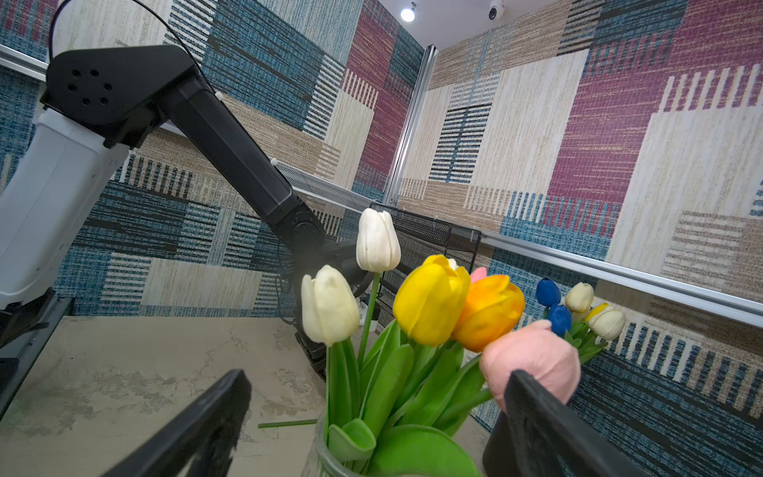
<question>In this photo, which edge of the blue tulip near (547, 292) faces toward the vase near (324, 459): left or right?
1: right
2: left</question>
<answer>2</answer>
<question>Camera's view: is rightward or leftward the way to push the white tulip near (330, 305) so it ends up touching the pink tulip near (531, 350)?
1: rightward
2: leftward</question>
<answer>1</answer>
<question>Would packing the blue tulip near (547, 292) away shrink the tally of items left of the gripper in the camera's view?
1: yes
2: no</question>
<answer>2</answer>
<question>Suppose the vase leans over sideways onto the pink tulip near (531, 350). Which side of the vase should be propped, right or left, camera's view?
1: left
2: right</question>
<answer>2</answer>
<question>If the white tulip near (330, 305) and the blue tulip near (547, 292) were lined up directly in front of the lens without changing how far each is from it, which would be at least partly hidden, the white tulip near (330, 305) or the blue tulip near (547, 292)?
1: the blue tulip
2: the white tulip</question>
<answer>1</answer>
<question>If I tell someone to run a cable straight from the camera to one object, which needs more cable, the blue tulip near (547, 292) or the vase?
1: the blue tulip
2: the vase</question>
<answer>1</answer>
